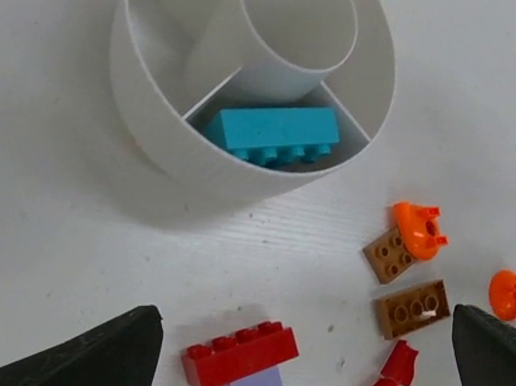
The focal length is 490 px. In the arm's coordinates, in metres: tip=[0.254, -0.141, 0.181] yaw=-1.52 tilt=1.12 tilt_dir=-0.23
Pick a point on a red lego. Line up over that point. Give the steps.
Red lego: at (216, 362)
Where the gripper would land: (170, 327)
Error right in the image ≈ 0.020 m
Error up in the image ≈ -0.020 m
Image right, in the arm's axes = (cos(yaw), sin(yaw)) = (cos(-1.52), sin(-1.52)) = (0.051, -0.999)
Image up, in the arm's axes = (-sin(yaw), cos(yaw)) = (0.999, 0.051)
Move = error right × image right + error up × image up = 0.020 × (0.051, -0.999) + (-0.020) × (0.999, 0.051) = (-0.019, -0.021) m
Target = tip + move = (0.254, -0.141) + (-0.019, -0.021) = (0.235, -0.162) m
Length of the move = √((-0.019)² + (-0.021)²) = 0.028 m
Already lined up (within 0.02 m)? 0.028 ≥ 0.02, so no
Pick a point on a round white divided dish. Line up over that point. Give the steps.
Round white divided dish: at (320, 52)
Where the gripper would land: (170, 327)
Error right in the image ≈ 0.048 m
Error up in the image ≈ 0.141 m
Image right, in the arm's axes = (cos(yaw), sin(yaw)) = (cos(-1.52), sin(-1.52)) = (0.051, -0.999)
Image up, in the arm's axes = (-sin(yaw), cos(yaw)) = (0.999, 0.051)
Move = error right × image right + error up × image up = 0.048 × (0.051, -0.999) + 0.141 × (0.999, 0.051) = (0.143, -0.041) m
Target = tip + move = (0.254, -0.141) + (0.143, -0.041) = (0.397, -0.182) m
Length of the move = √(0.143² + (-0.041)²) = 0.149 m
Already lined up (within 0.02 m)? 0.149 ≥ 0.02, so no
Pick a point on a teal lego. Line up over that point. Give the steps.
Teal lego: at (270, 137)
Where the gripper would land: (170, 327)
Error right in the image ≈ 0.024 m
Error up in the image ≈ 0.092 m
Image right, in the arm's axes = (cos(yaw), sin(yaw)) = (cos(-1.52), sin(-1.52)) = (0.051, -0.999)
Image up, in the arm's axes = (-sin(yaw), cos(yaw)) = (0.999, 0.051)
Move = error right × image right + error up × image up = 0.024 × (0.051, -0.999) + 0.092 × (0.999, 0.051) = (0.093, -0.019) m
Target = tip + move = (0.254, -0.141) + (0.093, -0.019) = (0.347, -0.160) m
Length of the move = √(0.093² + (-0.019)²) = 0.095 m
Already lined up (within 0.02 m)? 0.095 ≥ 0.02, so no
